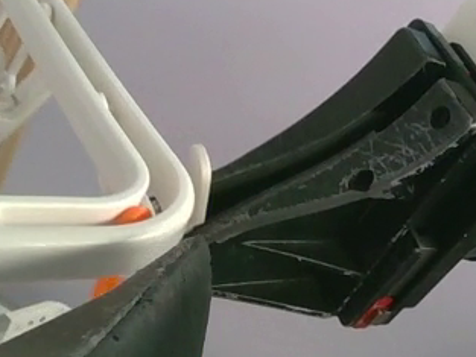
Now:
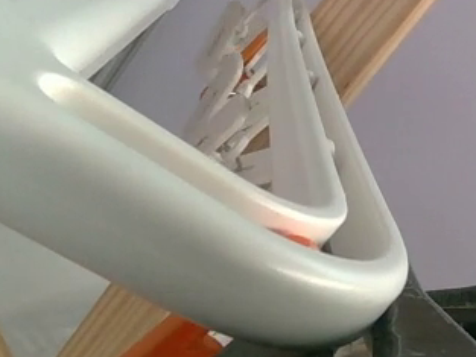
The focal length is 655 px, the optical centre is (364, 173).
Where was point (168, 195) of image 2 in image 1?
moved
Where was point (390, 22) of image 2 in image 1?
out of view
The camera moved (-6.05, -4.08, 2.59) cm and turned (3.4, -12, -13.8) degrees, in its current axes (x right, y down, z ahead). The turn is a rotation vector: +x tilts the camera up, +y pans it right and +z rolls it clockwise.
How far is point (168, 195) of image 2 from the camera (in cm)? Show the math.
Match in image 1: it moved, so can't triangulate
Depth ≈ 9.2 cm
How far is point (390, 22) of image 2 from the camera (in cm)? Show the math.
Match in image 1: out of view, so can't triangulate
Depth ≈ 32.8 cm
